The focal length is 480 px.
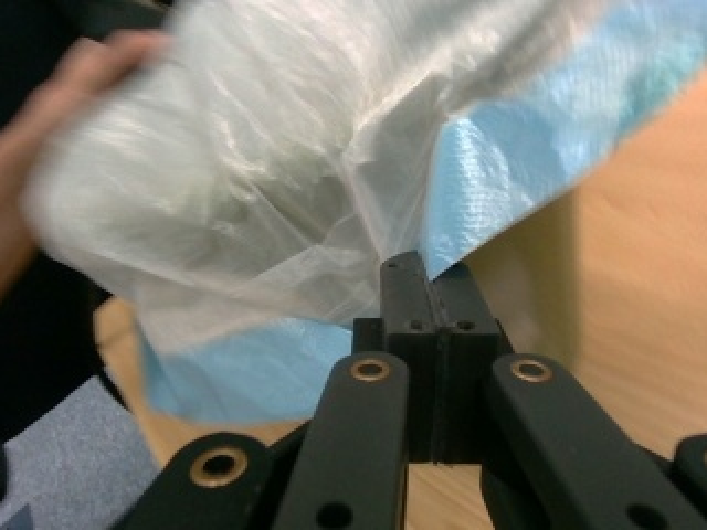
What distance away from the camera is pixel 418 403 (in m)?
0.081

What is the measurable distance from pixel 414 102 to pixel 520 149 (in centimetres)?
3.9

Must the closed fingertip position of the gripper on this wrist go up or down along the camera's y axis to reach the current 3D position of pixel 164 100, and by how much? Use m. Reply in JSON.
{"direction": "up", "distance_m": 0.071}

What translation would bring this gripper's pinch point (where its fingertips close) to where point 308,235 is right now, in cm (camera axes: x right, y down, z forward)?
(-3.1, -1.7, 6.0)

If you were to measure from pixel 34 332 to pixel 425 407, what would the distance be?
51.34 inches

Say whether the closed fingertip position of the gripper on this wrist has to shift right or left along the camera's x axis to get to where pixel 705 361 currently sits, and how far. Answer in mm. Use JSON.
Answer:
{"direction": "right", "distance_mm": 159}

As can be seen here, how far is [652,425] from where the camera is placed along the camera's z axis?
0.713ft

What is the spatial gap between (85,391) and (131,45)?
157.3 centimetres

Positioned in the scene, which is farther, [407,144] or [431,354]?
[407,144]

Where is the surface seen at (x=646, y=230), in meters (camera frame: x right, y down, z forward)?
(0.188, -0.022, 0.296)

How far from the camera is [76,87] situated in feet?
0.997

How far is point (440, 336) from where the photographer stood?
7.9cm

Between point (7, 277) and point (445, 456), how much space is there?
36.9 cm

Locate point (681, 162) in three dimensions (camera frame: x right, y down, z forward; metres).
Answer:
(0.231, -0.072, 0.324)

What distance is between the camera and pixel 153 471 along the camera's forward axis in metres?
1.222

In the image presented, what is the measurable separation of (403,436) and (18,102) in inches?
46.91

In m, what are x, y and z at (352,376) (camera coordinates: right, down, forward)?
(0.000, 0.016, 0.070)

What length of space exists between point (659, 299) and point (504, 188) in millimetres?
206

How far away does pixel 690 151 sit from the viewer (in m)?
0.327

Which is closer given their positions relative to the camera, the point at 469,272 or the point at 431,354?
the point at 431,354

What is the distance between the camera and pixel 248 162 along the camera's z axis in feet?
0.560

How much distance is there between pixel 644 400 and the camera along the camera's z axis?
0.226 meters

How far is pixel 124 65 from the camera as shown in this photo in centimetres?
29.9

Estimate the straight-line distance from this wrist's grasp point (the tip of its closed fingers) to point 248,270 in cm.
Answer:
8.5

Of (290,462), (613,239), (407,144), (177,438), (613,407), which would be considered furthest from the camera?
(177,438)

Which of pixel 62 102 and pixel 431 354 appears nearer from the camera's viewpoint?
pixel 431 354

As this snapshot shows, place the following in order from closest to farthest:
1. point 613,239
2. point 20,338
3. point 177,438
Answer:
point 613,239
point 177,438
point 20,338
